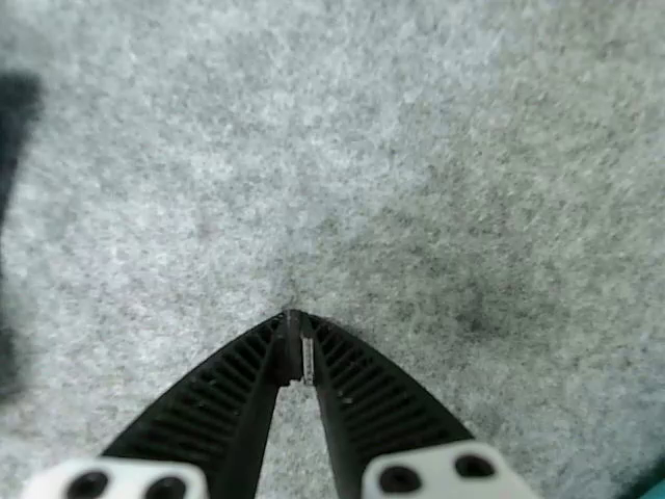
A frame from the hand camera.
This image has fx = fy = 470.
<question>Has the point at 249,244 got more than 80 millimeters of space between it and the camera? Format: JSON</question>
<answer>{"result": true}</answer>
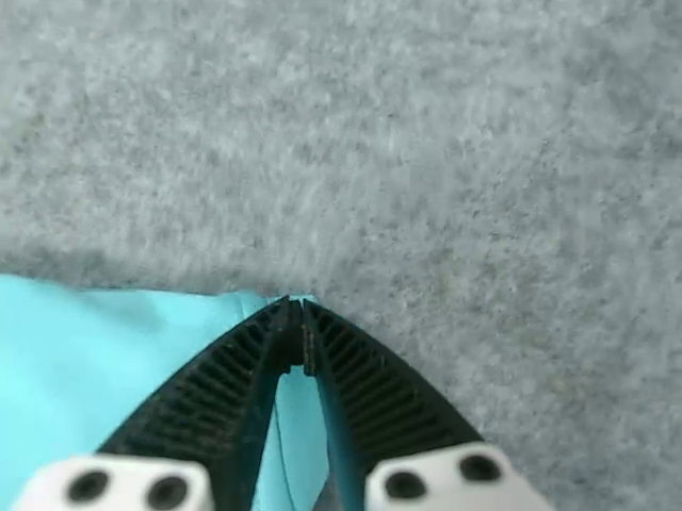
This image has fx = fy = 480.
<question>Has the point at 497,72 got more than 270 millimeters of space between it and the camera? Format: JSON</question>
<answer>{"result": false}</answer>
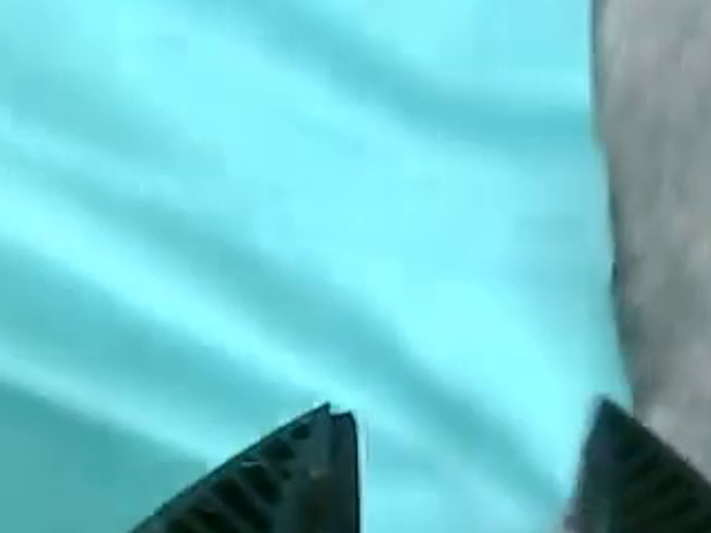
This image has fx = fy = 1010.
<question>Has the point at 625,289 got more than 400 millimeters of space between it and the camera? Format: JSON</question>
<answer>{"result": false}</answer>
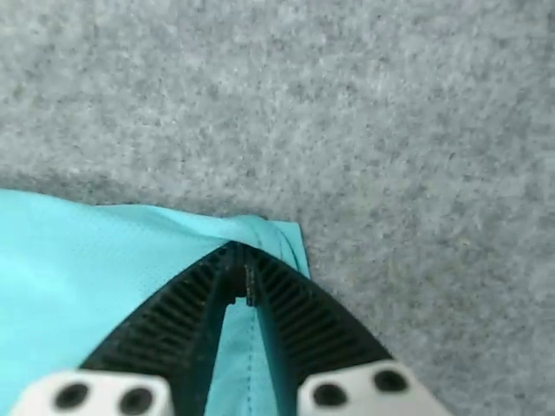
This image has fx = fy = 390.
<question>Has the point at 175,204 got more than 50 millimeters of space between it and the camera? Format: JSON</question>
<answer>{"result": true}</answer>
